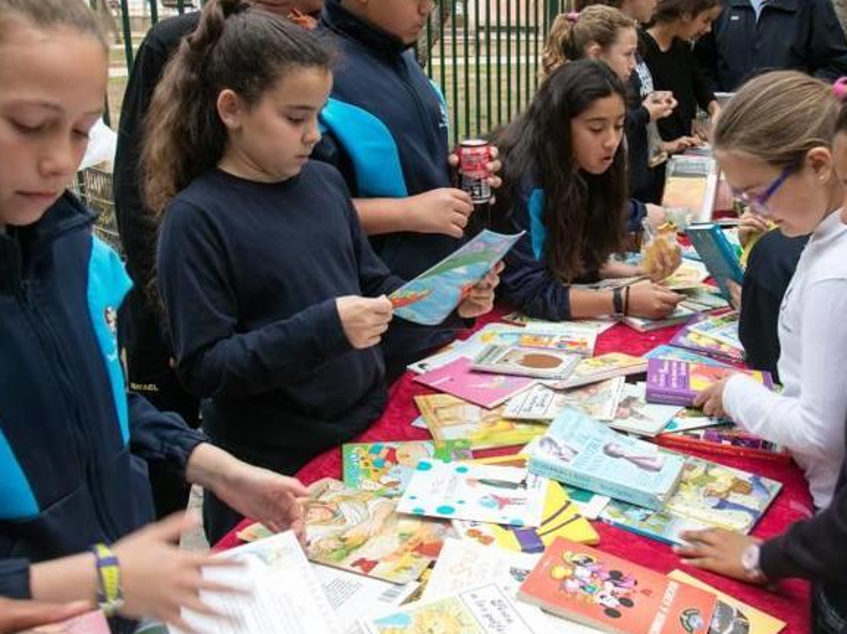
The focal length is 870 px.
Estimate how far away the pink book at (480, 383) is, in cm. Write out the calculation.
Edge pixels: (414, 379), (533, 381)
Actual size ≈ 31.6 cm
Size in pixels = sqrt((533 - 414)^2 + (381 - 379)^2) = 119 px
Depth = focal length * actual size / size in pixels = 870 * 31.6 / 119 = 231.0 cm
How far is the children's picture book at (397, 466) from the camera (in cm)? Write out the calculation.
Edge pixels: (341, 461), (472, 457)
Actual size ≈ 29.1 cm
Size in pixels = sqrt((472 - 341)^2 + (461 - 457)^2) = 131 px
Depth = focal length * actual size / size in pixels = 870 * 29.1 / 131 = 193.3 cm
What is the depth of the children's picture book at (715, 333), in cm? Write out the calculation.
Edge pixels: (681, 338), (738, 331)
Actual size ≈ 17.9 cm
Size in pixels = sqrt((738 - 681)^2 + (338 - 331)^2) = 57 px
Depth = focal length * actual size / size in pixels = 870 * 17.9 / 57 = 273.2 cm
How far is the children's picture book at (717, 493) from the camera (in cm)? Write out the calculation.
Edge pixels: (678, 482), (768, 508)
Actual size ≈ 19.6 cm
Size in pixels = sqrt((768 - 678)^2 + (508 - 482)^2) = 94 px
Depth = focal length * actual size / size in pixels = 870 * 19.6 / 94 = 181.4 cm
